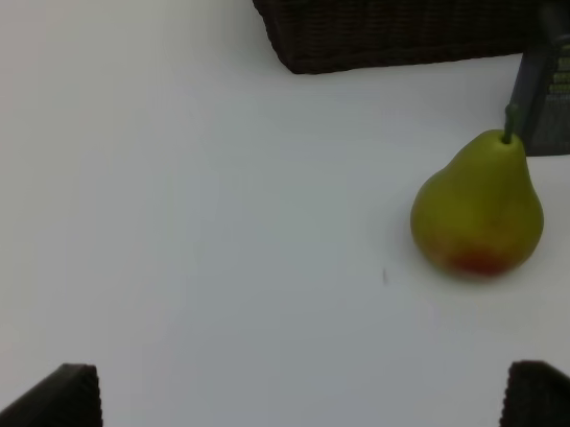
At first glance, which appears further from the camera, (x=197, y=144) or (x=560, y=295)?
(x=197, y=144)

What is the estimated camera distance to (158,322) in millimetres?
356

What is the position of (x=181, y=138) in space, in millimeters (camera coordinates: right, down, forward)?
(-73, -53, 446)

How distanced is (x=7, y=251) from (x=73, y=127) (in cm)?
11.0

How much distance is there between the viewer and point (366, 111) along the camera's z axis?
1.510 feet

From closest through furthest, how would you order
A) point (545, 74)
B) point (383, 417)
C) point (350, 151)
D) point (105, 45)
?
point (383, 417) → point (545, 74) → point (350, 151) → point (105, 45)

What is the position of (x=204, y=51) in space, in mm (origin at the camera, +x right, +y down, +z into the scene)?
(-65, -129, 509)

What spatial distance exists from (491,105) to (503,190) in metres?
0.161

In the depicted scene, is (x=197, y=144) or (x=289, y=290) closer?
(x=289, y=290)

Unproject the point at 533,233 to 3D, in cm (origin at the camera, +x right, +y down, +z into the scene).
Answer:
(13.2, 1.1, 34.0)

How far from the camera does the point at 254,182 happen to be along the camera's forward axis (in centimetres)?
41.8

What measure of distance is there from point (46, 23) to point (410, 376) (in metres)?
0.416

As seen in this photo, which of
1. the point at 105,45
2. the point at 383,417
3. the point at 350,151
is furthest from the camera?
the point at 105,45

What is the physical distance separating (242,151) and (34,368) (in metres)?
0.189

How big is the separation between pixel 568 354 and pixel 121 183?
0.286 metres

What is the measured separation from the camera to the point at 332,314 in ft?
1.168

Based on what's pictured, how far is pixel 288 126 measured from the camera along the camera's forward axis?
0.452 meters

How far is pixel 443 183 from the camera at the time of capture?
0.343 meters

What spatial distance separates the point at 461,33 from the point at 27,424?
0.459 meters

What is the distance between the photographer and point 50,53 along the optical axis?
512 mm

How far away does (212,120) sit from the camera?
45.8 centimetres

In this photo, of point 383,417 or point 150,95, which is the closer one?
point 383,417

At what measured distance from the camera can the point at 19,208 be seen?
409mm
